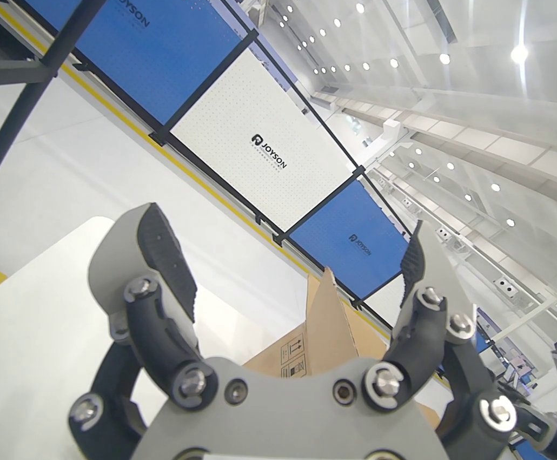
If you stretched a string from the wall panels at (230, 109) straight to the cardboard box at (290, 356), how long would it be? Answer in cm.
206 centimetres
Which sits in front relative to the camera, the wall panels at (230, 109) or the cardboard box at (290, 356)?
the cardboard box
What's nearer the camera in this picture, pixel (206, 126) or pixel (399, 54)?
pixel (206, 126)
Pixel (158, 146) and pixel (399, 54): distance? Answer in cm.
994 centimetres
From the camera, how far is pixel (102, 189)? Answer in cm.
136 centimetres
